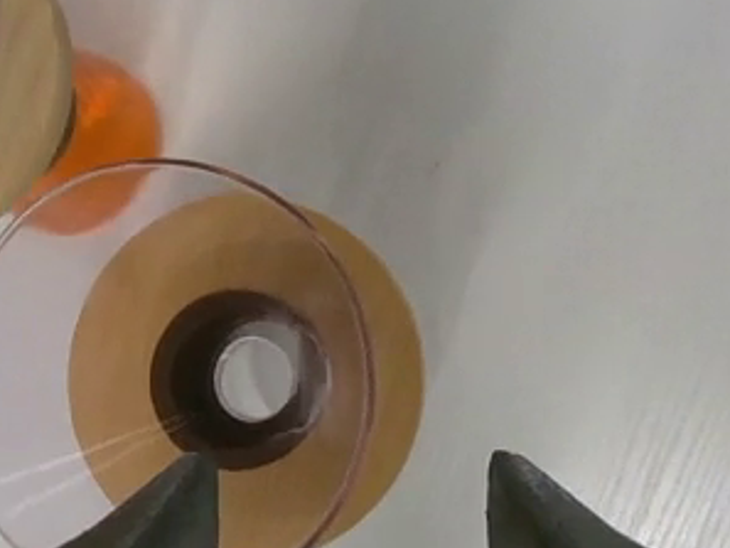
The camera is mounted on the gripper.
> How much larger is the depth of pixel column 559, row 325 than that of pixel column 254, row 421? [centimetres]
approximately 11.8 cm
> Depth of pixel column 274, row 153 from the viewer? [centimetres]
approximately 46.9 cm
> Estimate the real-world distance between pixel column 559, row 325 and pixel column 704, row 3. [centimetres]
approximately 15.7 cm
